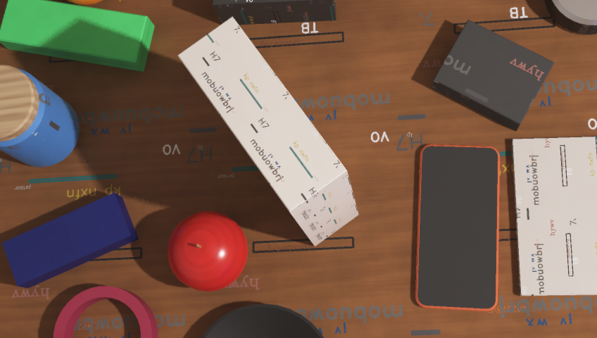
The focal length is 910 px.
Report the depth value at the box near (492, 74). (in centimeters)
88.4 centimeters
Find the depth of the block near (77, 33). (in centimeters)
93.5 centimeters
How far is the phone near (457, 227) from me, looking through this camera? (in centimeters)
87.9 centimeters
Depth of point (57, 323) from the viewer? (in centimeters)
88.5 centimeters
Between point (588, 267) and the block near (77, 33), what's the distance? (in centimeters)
55.6 centimeters
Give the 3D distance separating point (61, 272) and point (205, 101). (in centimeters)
22.6 centimeters
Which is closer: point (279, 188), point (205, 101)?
point (279, 188)
